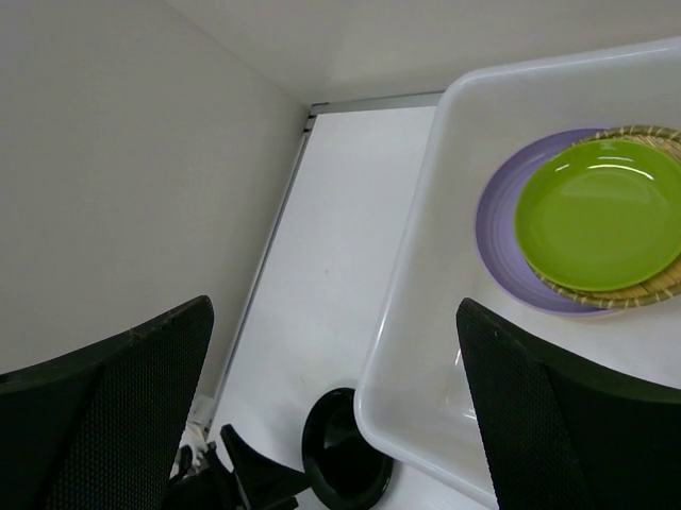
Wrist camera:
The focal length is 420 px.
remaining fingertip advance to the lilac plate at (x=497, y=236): 229 mm
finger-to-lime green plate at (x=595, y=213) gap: 352 mm
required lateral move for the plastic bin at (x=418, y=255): Right
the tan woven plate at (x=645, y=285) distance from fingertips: 336 mm
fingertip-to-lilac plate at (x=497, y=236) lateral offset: 167 mm to the right
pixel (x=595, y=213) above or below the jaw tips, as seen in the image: Above
